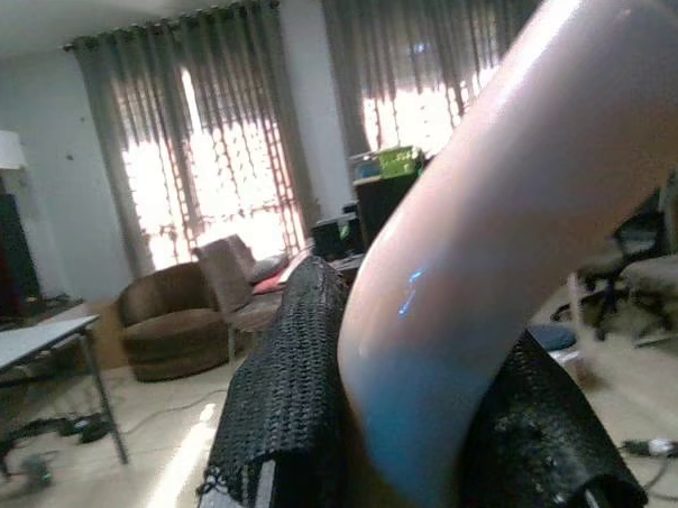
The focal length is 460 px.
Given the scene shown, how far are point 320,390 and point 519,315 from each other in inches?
1.09

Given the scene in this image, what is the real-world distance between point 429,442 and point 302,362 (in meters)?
0.020

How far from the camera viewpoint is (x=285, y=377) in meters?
0.063

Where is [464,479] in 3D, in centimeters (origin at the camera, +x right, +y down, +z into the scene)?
(1.7, 3.1, 6.3)

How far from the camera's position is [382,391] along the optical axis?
59 millimetres

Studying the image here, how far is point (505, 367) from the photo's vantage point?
0.210 ft

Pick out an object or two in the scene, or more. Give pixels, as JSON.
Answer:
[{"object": "dustpan handle", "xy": [512, 204]}]

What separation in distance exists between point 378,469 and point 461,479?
0.012m

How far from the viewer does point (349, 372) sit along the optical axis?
2.42 inches

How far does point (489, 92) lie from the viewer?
0.206 ft

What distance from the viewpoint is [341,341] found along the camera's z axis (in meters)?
0.065

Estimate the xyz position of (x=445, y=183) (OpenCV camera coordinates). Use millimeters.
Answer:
(14, -9, 60)

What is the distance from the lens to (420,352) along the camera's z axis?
57 millimetres

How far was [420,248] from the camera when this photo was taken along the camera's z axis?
0.192 ft
